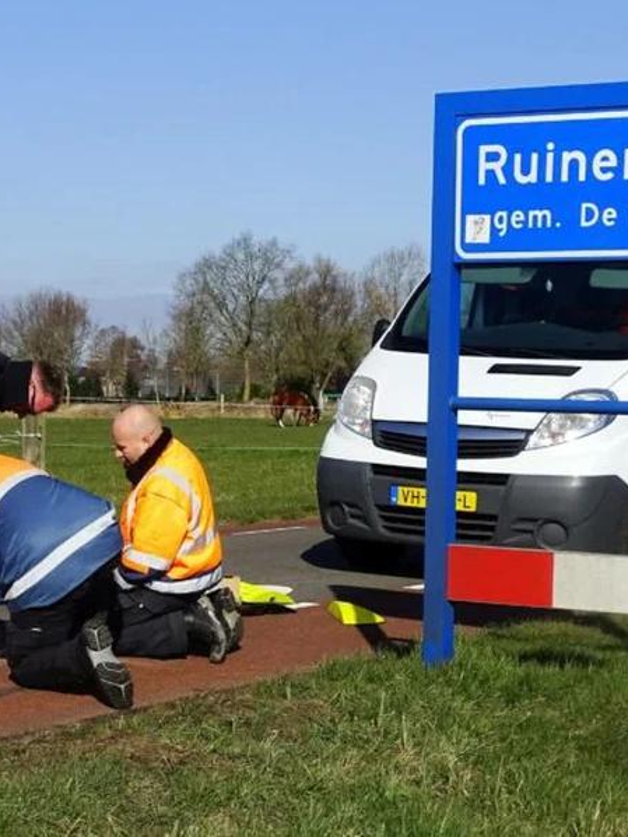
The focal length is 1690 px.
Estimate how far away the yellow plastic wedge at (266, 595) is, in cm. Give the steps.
Opposite edges: (238, 593), (295, 599)
Real size ≈ 34.4 cm
Apparent size = sqrt((295 - 238)^2 + (599 - 593)^2) = 57 px
Distance from the camera = focal length * real size / apparent size = 1690 * 34.4 / 57 = 1019.9 cm
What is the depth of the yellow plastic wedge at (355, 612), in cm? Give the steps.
Opposite edges: (327, 604), (384, 622)
Real size ≈ 34.3 cm
Apparent size = sqrt((384 - 327)^2 + (622 - 604)^2) = 60 px
Distance from the camera = focal length * real size / apparent size = 1690 * 34.3 / 60 = 966.1 cm
